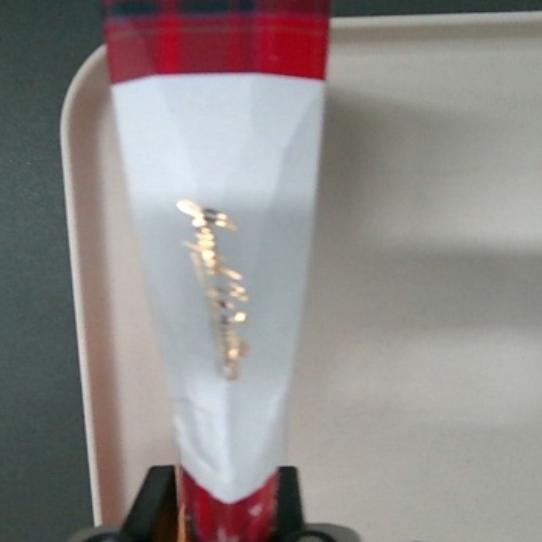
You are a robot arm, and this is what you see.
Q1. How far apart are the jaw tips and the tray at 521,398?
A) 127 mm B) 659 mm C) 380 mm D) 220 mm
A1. A

